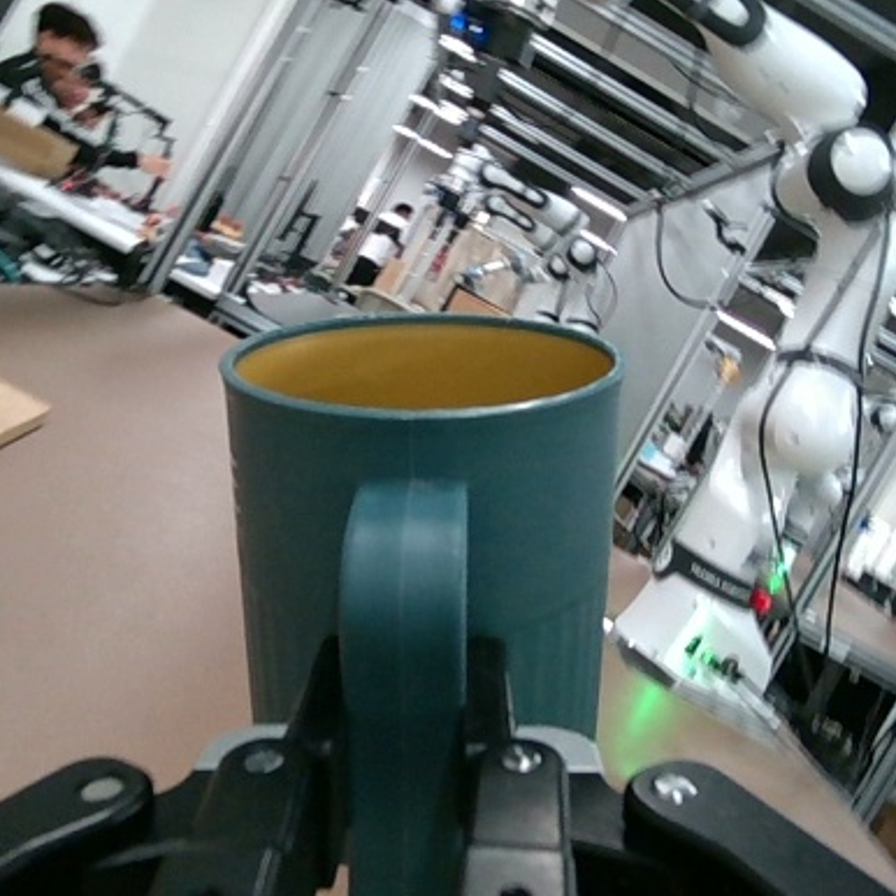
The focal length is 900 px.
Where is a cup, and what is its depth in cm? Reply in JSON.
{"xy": [425, 456], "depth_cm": 14.2}
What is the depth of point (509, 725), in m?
0.130
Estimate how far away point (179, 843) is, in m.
0.097
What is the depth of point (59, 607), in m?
0.536
